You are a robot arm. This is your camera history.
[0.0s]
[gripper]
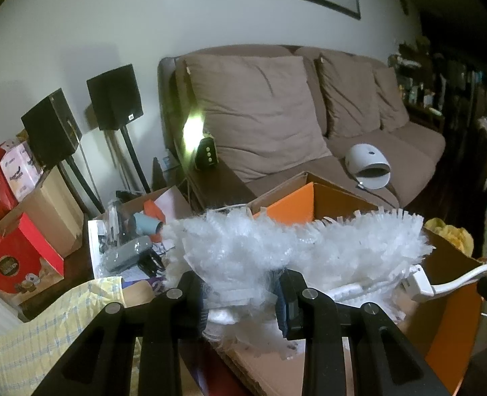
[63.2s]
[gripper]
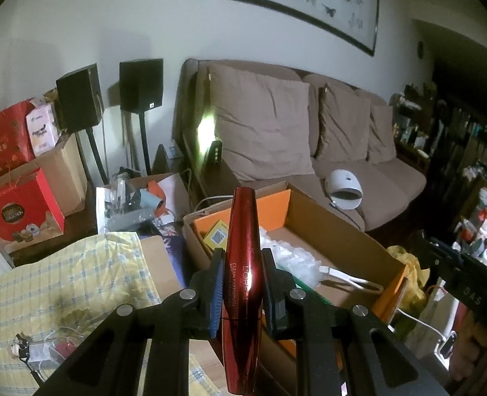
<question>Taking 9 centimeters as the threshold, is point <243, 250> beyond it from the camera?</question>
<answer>Yes.</answer>
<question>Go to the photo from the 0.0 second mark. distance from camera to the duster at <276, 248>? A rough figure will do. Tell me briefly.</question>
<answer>Roughly 11 centimeters from the viewpoint.</answer>
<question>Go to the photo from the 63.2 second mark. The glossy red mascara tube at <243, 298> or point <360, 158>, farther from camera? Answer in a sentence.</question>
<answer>Point <360, 158> is the farther one.</answer>
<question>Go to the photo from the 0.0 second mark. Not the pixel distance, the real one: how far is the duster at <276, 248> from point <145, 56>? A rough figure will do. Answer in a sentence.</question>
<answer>It's about 96 centimeters.</answer>
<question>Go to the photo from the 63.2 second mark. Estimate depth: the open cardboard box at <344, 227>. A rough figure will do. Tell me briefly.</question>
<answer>37 centimeters.</answer>
